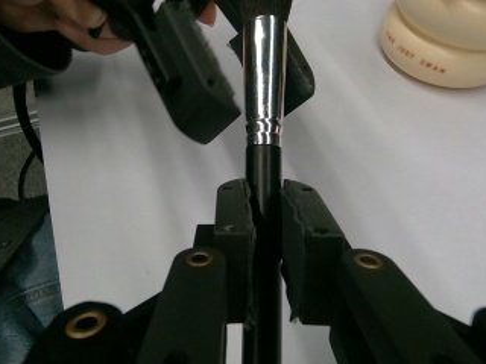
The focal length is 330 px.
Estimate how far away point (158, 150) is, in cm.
22.1
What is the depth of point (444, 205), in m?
0.20
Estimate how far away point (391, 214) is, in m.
0.20
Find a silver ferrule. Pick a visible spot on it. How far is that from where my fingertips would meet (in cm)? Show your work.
Where the fingertips would meet: at (256, 201), depth ≈ 11.2 cm
Silver ferrule: at (265, 28), depth ≈ 10.0 cm
Forward = object depth - fingertip depth = 10.0 - 11.2 = -1.2 cm
Right of the fingertips ≈ 0.2 cm
Down from the fingertips ≈ -5.3 cm
Total distance = √(forward² + right² + down²) = √((-1.2)² + 0.2² + (-5.3)²) = 5.4 cm
